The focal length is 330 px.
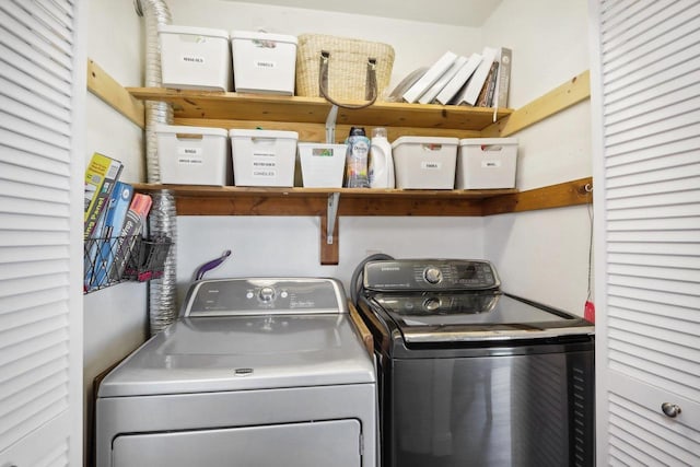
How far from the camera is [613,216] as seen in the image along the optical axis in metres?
0.90

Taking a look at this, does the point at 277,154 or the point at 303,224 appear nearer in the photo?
the point at 277,154

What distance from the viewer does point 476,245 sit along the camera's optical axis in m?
1.97

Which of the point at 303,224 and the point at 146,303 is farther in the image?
the point at 303,224

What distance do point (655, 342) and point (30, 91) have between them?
145cm

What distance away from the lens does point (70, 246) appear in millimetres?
714

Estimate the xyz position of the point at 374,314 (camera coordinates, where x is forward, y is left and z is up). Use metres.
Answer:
(1.25, -0.09, -0.31)

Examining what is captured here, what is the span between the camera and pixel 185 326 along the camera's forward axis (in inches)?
51.9

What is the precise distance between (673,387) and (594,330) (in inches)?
11.1

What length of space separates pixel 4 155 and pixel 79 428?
1.93 ft

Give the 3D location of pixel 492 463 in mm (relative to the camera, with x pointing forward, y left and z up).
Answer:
(1005, -432, -695)

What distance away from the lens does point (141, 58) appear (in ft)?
4.99

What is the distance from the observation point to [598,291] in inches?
36.8

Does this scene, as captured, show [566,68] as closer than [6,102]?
No

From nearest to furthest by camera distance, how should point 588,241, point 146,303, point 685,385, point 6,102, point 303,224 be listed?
point 6,102, point 685,385, point 588,241, point 146,303, point 303,224

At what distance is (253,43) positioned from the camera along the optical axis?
1.31 meters

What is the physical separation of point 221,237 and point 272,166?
1.91 feet

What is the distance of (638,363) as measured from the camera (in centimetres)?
84

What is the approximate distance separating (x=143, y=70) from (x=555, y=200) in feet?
6.26

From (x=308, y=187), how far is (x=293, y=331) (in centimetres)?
60

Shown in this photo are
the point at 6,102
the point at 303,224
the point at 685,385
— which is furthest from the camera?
the point at 303,224

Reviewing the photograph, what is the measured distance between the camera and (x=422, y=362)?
0.99 meters

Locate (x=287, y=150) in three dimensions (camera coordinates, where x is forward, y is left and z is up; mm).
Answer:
(1363, 258, 341)
